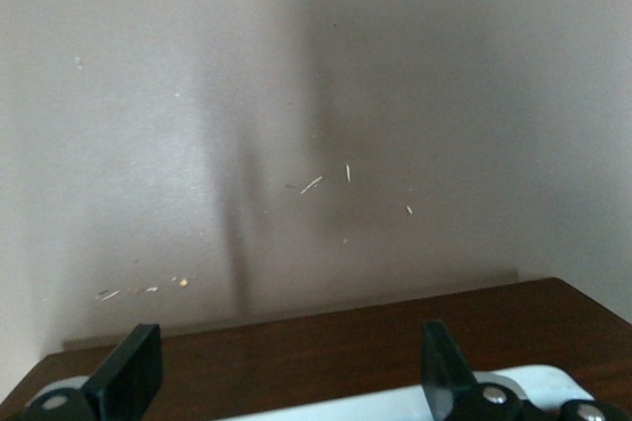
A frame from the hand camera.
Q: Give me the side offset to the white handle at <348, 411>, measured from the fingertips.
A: Right 2.1 cm
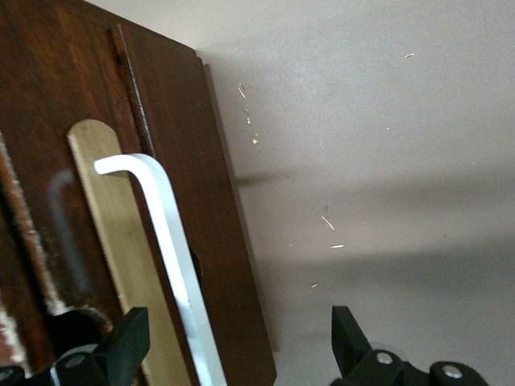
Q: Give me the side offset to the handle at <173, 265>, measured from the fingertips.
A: Left 3.2 cm
